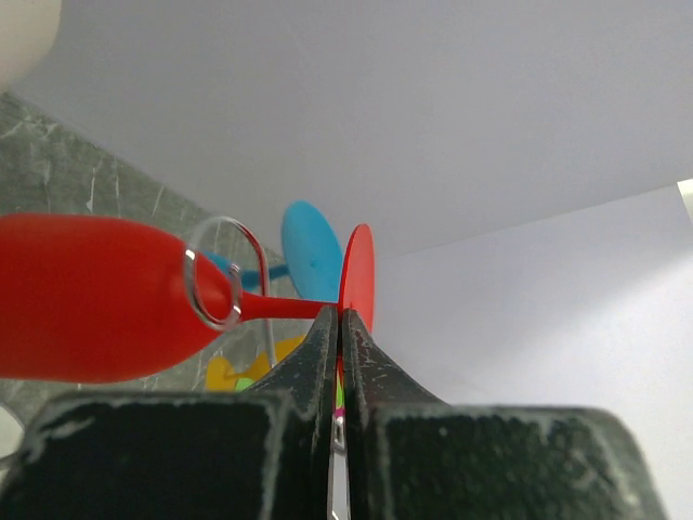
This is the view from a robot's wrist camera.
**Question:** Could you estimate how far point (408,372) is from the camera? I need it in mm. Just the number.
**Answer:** 967

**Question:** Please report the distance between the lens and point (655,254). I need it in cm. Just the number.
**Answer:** 86.3

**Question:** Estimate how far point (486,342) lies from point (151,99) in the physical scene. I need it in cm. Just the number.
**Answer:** 78.4

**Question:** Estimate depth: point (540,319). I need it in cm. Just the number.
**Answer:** 90.5

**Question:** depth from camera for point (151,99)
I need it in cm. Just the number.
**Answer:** 50.5

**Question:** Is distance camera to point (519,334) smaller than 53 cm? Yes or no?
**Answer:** No.

